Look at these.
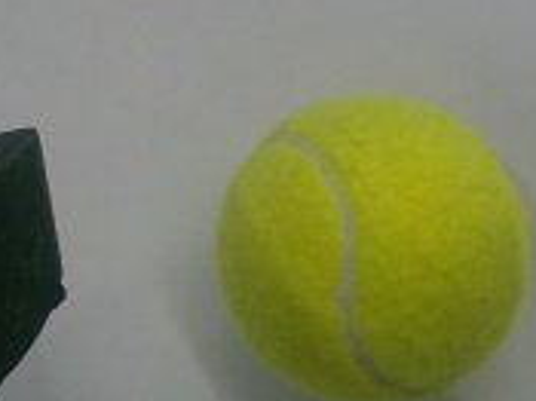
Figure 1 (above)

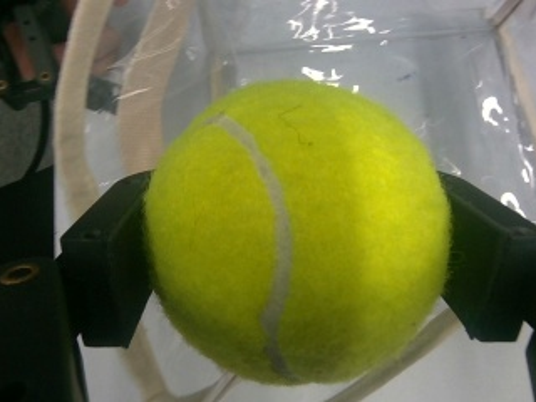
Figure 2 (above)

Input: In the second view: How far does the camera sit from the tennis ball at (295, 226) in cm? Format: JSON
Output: {"answer_cm": 6.5}
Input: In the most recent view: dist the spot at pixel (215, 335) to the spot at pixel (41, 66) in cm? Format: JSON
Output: {"answer_cm": 18.9}
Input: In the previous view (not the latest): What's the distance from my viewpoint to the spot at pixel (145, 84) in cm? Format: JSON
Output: {"answer_cm": 21.2}
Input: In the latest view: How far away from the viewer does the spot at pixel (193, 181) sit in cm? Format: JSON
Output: {"answer_cm": 7.3}
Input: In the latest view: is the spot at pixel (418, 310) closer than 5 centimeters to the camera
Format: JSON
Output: {"answer": false}
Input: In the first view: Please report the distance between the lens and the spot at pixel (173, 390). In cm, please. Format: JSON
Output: {"answer_cm": 16.9}
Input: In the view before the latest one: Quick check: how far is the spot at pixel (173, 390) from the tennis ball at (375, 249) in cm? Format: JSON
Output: {"answer_cm": 7.8}
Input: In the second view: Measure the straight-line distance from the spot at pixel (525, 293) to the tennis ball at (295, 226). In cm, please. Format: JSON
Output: {"answer_cm": 5.2}
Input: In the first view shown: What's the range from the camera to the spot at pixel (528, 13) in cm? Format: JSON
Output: {"answer_cm": 21.5}
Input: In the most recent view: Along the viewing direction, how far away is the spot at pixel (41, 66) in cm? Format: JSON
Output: {"answer_cm": 18.9}
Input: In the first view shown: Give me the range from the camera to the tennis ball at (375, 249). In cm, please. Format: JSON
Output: {"answer_cm": 11.4}
